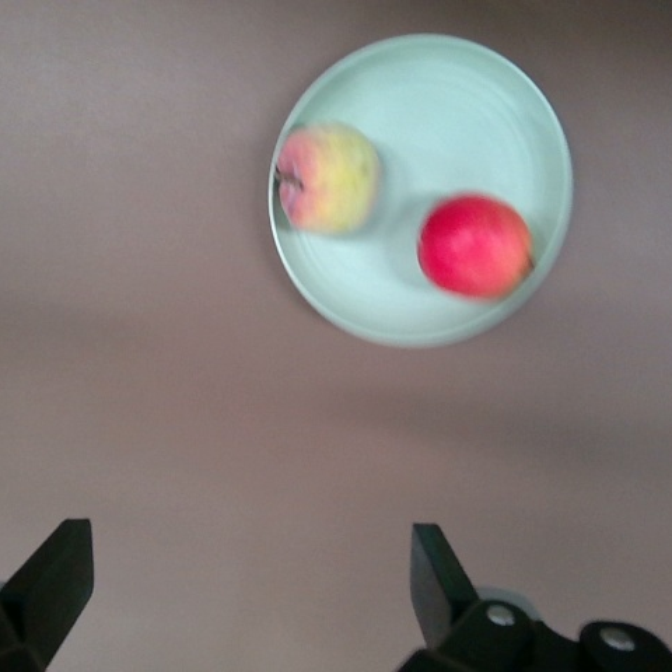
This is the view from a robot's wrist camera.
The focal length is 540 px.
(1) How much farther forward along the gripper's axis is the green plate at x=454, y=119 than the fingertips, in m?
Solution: 0.274 meters
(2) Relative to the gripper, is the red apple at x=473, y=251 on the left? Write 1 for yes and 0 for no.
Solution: 0
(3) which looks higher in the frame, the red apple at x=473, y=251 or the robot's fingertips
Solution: the red apple at x=473, y=251
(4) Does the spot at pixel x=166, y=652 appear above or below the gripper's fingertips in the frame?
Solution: below
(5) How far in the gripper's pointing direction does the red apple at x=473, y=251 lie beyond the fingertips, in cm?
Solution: 22.1 centimeters
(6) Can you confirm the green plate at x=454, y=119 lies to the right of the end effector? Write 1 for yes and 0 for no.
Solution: 1
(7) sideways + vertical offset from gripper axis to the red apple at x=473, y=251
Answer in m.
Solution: right: 0.138 meters, up: 0.095 meters
